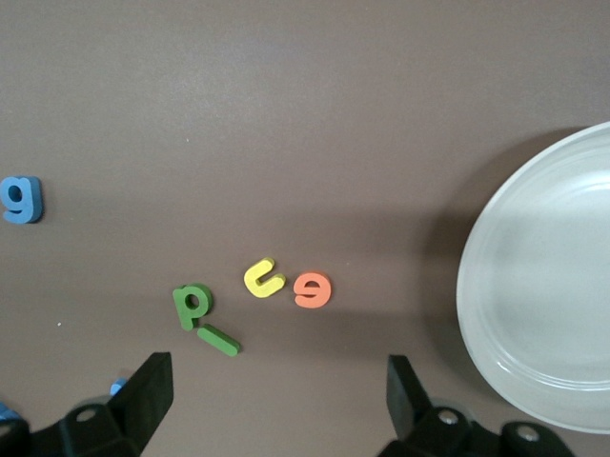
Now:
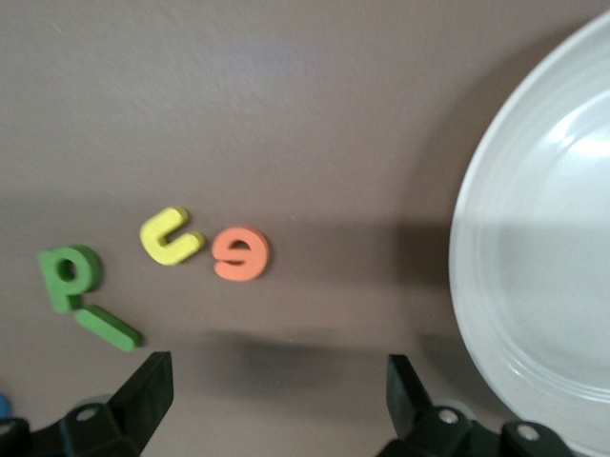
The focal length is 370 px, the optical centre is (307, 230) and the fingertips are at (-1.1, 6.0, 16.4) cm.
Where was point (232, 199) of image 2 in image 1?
[306, 252]
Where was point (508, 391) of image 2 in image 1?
[499, 383]
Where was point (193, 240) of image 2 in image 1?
[279, 280]
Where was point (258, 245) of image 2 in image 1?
[325, 284]
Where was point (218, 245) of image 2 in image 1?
[297, 284]
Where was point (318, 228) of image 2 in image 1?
[365, 271]
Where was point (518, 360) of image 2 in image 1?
[506, 360]
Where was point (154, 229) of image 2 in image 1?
[253, 274]
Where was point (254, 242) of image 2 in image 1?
[322, 282]
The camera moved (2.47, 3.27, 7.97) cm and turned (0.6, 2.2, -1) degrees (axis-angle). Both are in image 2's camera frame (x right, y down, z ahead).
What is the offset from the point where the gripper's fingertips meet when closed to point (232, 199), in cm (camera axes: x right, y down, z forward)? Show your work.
In image 1: (306, 252)
Lens distortion: small
Without the rotation = (306, 252) rotated by (-0.6, -2.2, 1) degrees = (291, 256)
Shift in x = 291 - 232 = 59 px
Pixels from centre = 291 - 307 = -16 px
Depth = (focal length * move right - pixels from centre * move ahead) / shift = (370 * 2.47 - (-16) * 7.97) / 59 = (913.9 - (-127.52)) / 59 = 1041.42 / 59 = 17.7 cm
Right of the camera = (x - centre x) * depth / focal length = (232 - 307) * 17.7 / 370 = -3.6 cm
Down from the camera = (y - centre y) * depth / focal length = (199 - 230) * 17.7 / 370 = -1.5 cm
Offset = (right, down, depth) - fingertips = (-3.6, -1.5, 17.7) - (-1.1, 6.0, 16.4) = (-2.5, -7.5, 1.3) cm
If I closed now, would that point be between the fingertips? no
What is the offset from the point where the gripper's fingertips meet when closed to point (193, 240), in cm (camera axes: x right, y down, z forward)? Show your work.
In image 1: (279, 280)
Lens distortion: small
Without the rotation = (279, 280) rotated by (-0.6, -2.2, 1) degrees = (264, 284)
Shift in x = 264 - 193 = 71 px
Pixels from centre = 264 - 307 = -43 px
Depth = (focal length * move right - pixels from centre * move ahead) / shift = (370 * 2.47 - (-43) * 7.97) / 71 = (913.9 - (-342.71)) / 71 = 1256.61 / 71 = 17.7 cm
Right of the camera = (x - centre x) * depth / focal length = (193 - 307) * 17.7 / 370 = -5.5 cm
Down from the camera = (y - centre y) * depth / focal length = (240 - 230) * 17.7 / 370 = 0.5 cm
Offset = (right, down, depth) - fingertips = (-5.5, 0.5, 17.7) - (-1.1, 6.0, 16.4) = (-4.4, -5.5, 1.3) cm
If I closed now, would that point be between the fingertips? no
